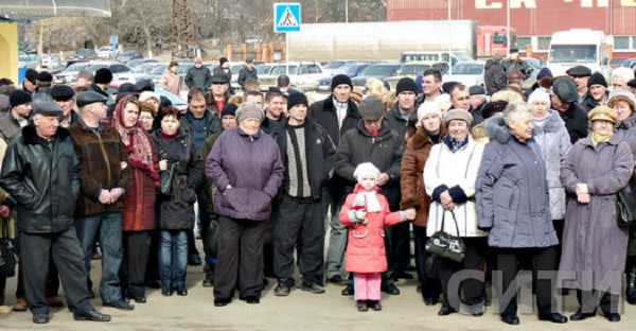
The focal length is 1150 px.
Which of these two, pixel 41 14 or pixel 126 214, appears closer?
pixel 126 214

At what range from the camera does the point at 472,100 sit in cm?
1273

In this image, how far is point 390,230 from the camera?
1084 cm

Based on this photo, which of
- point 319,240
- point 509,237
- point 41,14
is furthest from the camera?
point 41,14

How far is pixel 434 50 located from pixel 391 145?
164 ft

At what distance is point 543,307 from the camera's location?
31.1 ft

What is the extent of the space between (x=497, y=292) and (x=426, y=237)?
33.5 inches

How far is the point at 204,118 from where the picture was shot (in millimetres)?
11844

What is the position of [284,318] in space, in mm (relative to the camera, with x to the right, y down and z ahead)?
(-281, 1289, 9680)

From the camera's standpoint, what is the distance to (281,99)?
11281 millimetres

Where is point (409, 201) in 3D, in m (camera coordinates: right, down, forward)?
(0.80, 0.31, 10.09)

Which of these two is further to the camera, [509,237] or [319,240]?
[319,240]

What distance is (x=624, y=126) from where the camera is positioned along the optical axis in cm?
1014

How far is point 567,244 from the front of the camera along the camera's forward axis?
968cm

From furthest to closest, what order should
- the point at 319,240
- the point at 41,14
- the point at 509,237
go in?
1. the point at 41,14
2. the point at 319,240
3. the point at 509,237

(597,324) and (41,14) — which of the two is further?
(41,14)

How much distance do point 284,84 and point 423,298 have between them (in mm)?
7180

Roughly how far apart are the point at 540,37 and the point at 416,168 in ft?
225

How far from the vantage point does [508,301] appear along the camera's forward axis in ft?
30.9

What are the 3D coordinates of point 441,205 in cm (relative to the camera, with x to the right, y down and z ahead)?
(104, 33, 965)

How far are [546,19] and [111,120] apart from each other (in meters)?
69.4

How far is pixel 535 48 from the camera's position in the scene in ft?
249

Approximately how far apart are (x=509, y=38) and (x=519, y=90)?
4796cm
